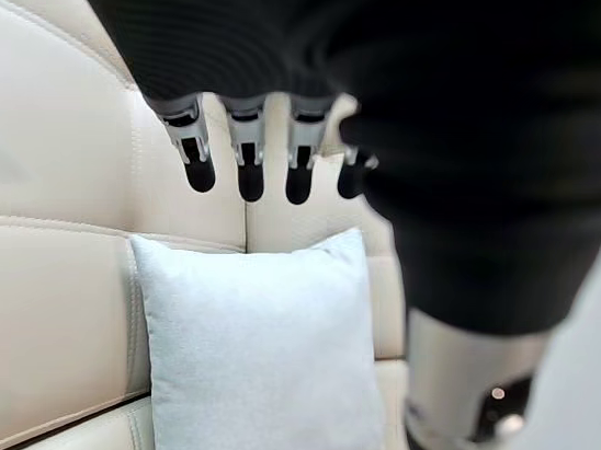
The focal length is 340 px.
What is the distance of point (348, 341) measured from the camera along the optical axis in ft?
1.70

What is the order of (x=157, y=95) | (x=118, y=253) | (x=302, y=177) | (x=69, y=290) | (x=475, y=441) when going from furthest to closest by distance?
(x=118, y=253), (x=69, y=290), (x=302, y=177), (x=157, y=95), (x=475, y=441)

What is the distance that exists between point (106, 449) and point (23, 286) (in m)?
0.20

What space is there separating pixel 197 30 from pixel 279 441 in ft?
1.57

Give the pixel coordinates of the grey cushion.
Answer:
(260, 375)

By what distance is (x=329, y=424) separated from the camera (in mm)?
477

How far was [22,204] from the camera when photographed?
30.0 centimetres

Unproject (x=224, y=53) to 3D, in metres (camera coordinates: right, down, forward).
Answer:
(-0.017, -0.038, 0.080)

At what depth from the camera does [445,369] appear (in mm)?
68

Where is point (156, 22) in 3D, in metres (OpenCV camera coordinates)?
(-0.029, -0.041, 0.073)

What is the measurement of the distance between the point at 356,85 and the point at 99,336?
1.284ft

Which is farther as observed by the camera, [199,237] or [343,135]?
[199,237]

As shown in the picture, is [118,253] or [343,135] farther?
[118,253]

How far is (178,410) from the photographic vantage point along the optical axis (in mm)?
395

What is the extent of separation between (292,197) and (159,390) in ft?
1.11

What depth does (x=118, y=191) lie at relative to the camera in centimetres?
38.6

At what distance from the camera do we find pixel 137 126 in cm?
41.4

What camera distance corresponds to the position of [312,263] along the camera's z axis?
54.1cm
